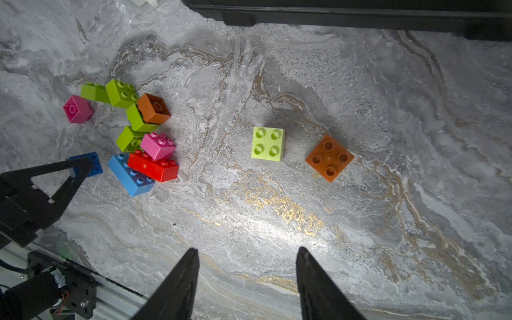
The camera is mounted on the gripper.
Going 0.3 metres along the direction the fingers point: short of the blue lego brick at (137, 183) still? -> No.
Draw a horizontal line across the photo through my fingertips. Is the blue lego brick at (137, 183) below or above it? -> The blue lego brick at (137, 183) appears above the fingertips in the photo.
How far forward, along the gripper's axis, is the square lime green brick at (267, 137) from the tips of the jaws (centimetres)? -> The square lime green brick at (267, 137): 11.2 centimetres.
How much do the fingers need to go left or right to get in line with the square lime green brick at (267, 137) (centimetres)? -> 1.8 centimetres to the right, roughly.
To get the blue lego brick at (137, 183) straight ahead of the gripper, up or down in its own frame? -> It's down.
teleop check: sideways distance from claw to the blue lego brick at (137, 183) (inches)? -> That's 6.3 inches to the left.
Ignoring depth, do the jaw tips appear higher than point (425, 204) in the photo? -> No.
